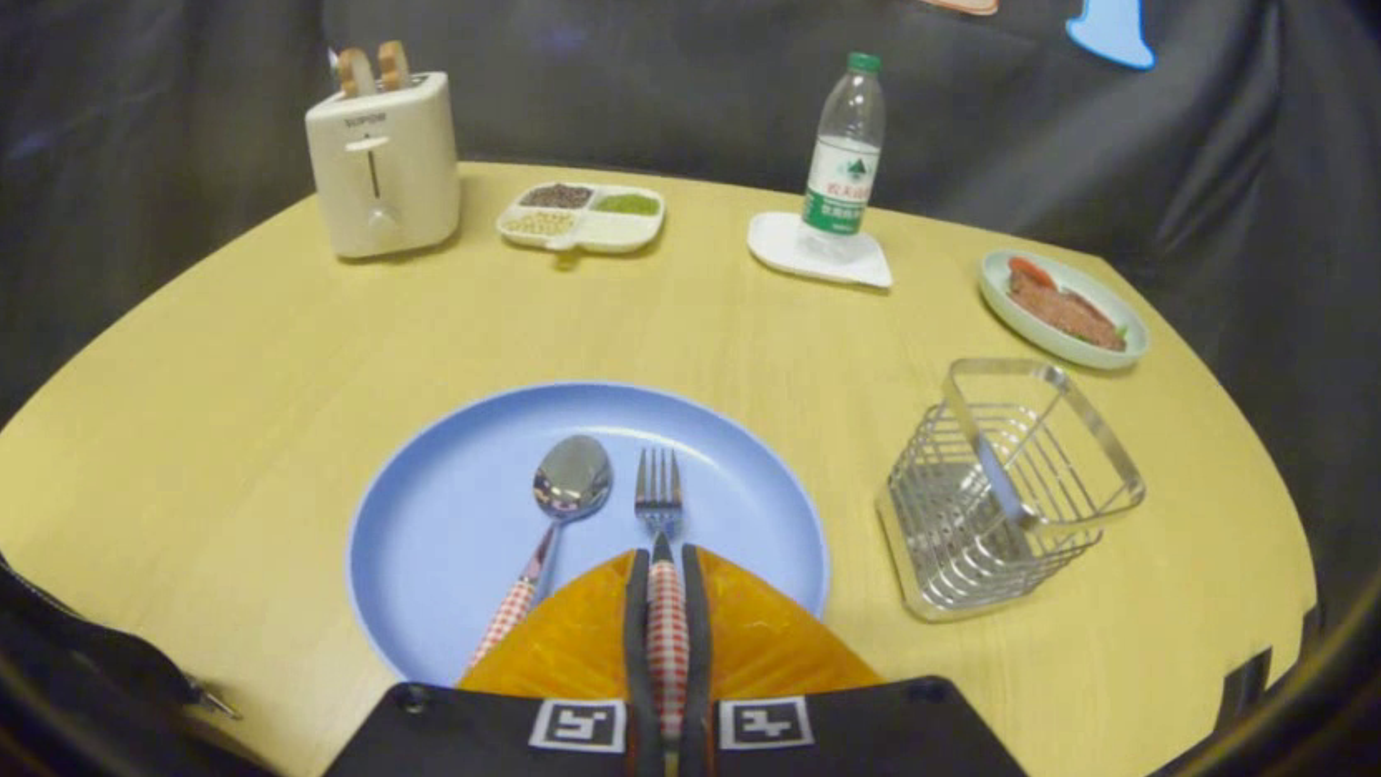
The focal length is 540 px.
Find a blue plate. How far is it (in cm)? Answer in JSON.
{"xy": [450, 523], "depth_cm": 23.5}
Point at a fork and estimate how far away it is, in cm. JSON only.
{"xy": [656, 503], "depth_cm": 24.1}
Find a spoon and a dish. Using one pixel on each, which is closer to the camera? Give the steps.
Spoon: at (575, 478), depth: about 25.8 cm
Dish: at (568, 221), depth: about 51.5 cm
Comparison: 25.8 < 51.5
Closer to the camera: spoon
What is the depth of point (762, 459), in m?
0.261
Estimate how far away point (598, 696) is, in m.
0.073
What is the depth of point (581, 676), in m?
0.080
